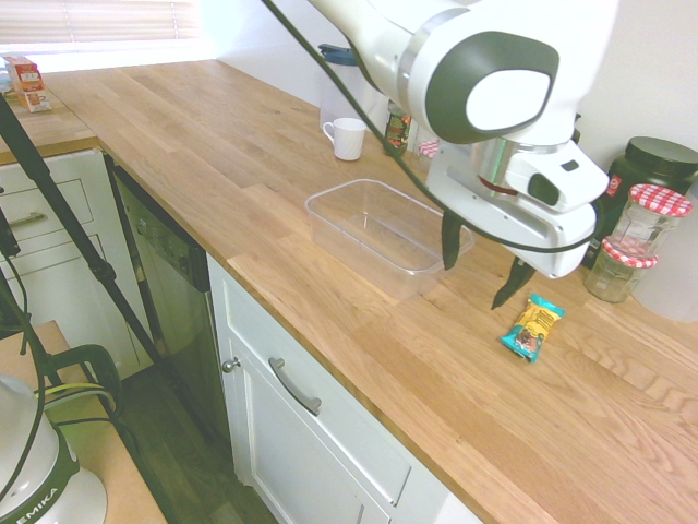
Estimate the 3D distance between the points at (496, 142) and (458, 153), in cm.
8.1
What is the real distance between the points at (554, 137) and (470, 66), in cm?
12.8
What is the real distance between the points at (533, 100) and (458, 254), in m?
0.272
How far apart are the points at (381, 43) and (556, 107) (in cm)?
15.9
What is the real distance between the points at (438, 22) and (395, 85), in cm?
5.8
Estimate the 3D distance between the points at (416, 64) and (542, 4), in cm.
9.6
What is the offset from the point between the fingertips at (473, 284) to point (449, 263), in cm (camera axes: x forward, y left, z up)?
1.6, 2.7, 2.7
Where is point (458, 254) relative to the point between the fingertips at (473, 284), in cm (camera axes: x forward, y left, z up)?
1.6, 1.6, 3.9
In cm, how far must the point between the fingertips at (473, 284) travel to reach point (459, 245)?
5.4
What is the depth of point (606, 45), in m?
0.337
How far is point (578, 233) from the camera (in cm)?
39.2
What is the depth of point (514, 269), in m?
0.473
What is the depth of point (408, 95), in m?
0.343
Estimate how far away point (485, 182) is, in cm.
43.8
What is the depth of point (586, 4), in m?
0.309
